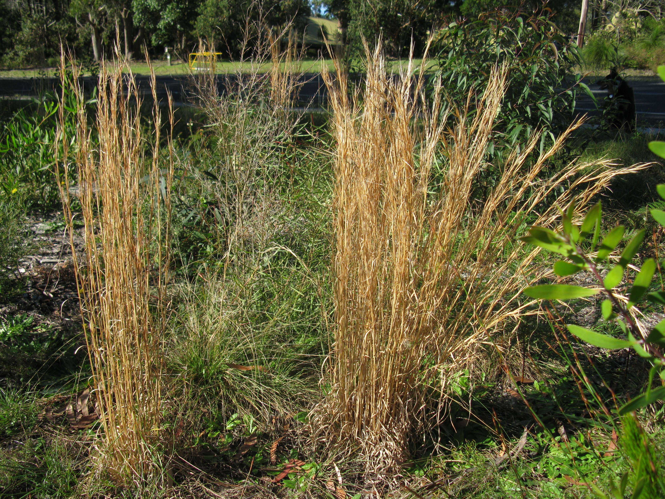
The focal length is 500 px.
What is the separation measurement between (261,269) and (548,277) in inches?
58.6

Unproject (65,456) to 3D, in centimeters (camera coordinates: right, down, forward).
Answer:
(-105, 82, 198)

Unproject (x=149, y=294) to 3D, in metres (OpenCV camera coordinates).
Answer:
(-0.89, 0.22, 2.45)

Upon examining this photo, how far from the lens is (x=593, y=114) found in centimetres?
929

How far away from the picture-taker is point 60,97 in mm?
6328

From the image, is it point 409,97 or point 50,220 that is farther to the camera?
point 50,220

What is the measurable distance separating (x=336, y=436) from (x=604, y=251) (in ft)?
4.82

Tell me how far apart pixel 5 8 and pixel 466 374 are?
67.1ft

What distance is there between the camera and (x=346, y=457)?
6.74 feet

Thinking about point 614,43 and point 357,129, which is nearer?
point 357,129

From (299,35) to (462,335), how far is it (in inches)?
196

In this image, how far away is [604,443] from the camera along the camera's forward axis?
6.96 ft

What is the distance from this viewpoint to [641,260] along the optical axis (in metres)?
3.24

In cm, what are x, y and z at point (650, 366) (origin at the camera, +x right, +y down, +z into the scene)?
(156, 58, 247)

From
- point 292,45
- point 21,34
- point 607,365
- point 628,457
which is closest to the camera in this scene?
point 628,457

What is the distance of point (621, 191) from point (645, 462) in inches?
166

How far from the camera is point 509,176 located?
5.77ft

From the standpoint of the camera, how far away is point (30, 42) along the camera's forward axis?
9.68 meters

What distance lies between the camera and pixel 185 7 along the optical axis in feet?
72.7

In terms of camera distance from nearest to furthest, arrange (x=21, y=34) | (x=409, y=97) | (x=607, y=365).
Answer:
(x=409, y=97) → (x=607, y=365) → (x=21, y=34)

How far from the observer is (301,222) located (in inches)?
122

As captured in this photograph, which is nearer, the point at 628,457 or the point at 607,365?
the point at 628,457

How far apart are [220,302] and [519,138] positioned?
7.20 feet
